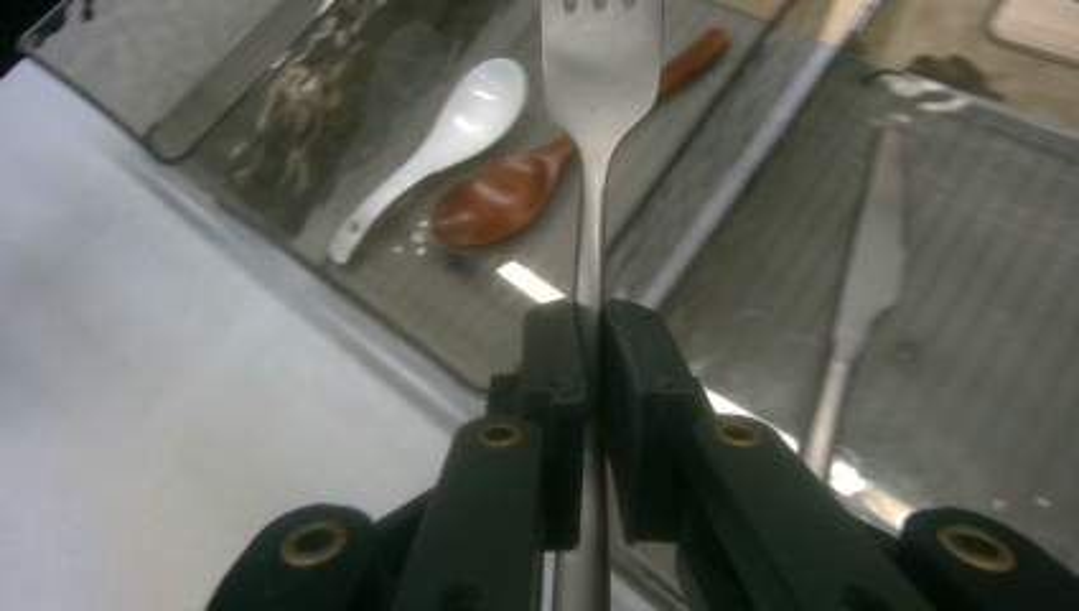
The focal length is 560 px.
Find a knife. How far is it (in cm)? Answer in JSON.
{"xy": [874, 263], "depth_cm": 23.6}
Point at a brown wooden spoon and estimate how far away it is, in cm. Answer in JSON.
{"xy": [500, 197], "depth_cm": 26.0}
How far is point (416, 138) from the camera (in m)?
0.30
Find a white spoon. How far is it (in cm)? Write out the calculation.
Location: (482, 110)
Endpoints: (331, 257), (520, 68)
Apparent size = √((520 - 331)² + (257 - 68)²) = 267 px
Physical size ≈ 13.6 cm
Distance from the camera = focal length · physical size / apparent size = 560 · 13.6 / 267 = 28.5 cm
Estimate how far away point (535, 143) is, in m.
0.29
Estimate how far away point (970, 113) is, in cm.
25.4
